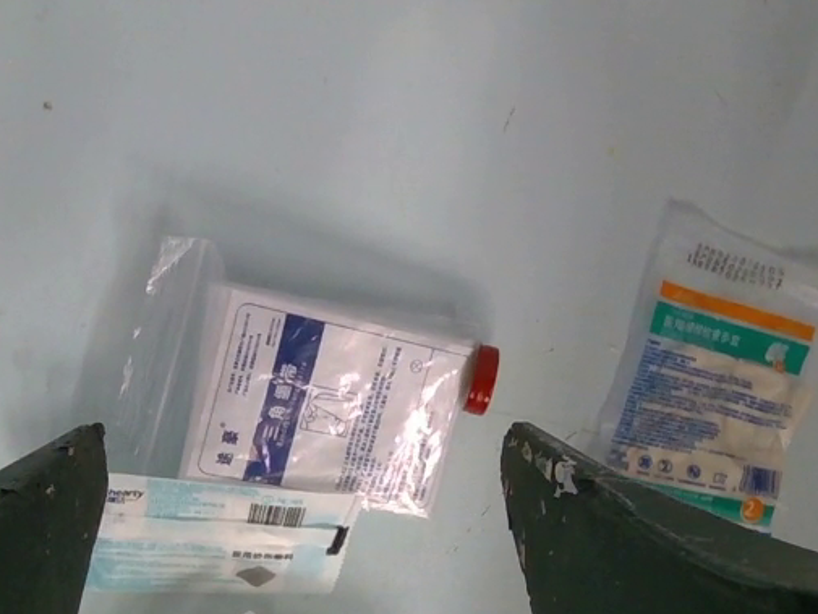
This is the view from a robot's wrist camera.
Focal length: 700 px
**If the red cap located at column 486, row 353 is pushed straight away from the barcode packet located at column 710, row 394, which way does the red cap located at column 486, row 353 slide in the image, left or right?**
left

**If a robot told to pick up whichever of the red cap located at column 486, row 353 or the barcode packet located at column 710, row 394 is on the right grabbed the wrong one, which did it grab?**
the red cap

